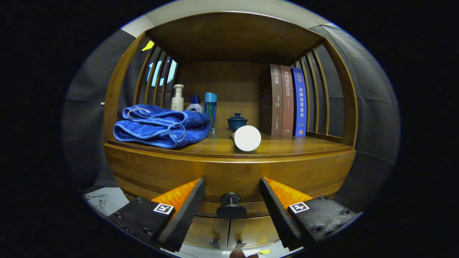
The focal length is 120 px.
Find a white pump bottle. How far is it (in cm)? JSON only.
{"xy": [178, 97], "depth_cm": 34.6}
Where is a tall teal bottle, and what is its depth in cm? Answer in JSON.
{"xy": [211, 109], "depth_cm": 35.1}
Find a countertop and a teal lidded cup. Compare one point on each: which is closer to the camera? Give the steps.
Countertop: at (287, 145), depth ≈ 20.2 cm
Teal lidded cup: at (236, 122), depth ≈ 37.0 cm
Depths: 20.2 < 37.0
Closer to the camera: countertop
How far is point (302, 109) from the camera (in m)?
0.318
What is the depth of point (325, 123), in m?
0.253
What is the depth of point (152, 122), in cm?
15.9
